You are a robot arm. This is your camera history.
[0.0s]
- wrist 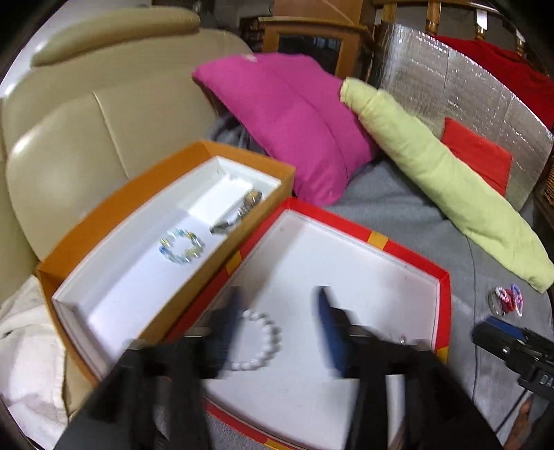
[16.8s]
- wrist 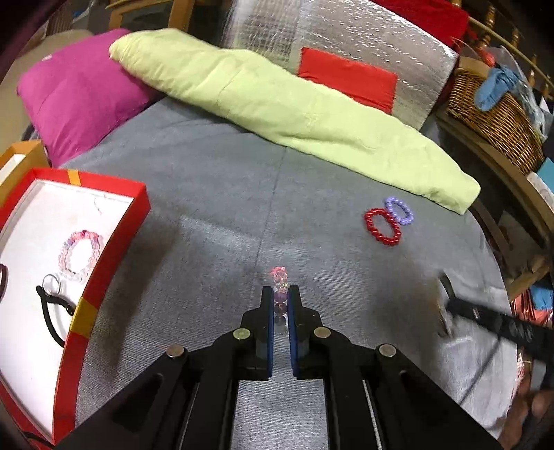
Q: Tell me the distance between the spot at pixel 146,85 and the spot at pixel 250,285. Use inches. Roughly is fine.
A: 17
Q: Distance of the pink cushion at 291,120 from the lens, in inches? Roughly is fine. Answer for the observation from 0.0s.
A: 12
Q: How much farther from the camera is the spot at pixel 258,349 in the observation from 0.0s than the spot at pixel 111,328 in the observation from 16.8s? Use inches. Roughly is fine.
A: 3
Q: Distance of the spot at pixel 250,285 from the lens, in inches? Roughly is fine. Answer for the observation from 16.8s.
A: 7
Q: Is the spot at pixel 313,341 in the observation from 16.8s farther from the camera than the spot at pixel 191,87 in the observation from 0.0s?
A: nope
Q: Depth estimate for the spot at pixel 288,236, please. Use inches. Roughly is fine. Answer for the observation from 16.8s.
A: 8
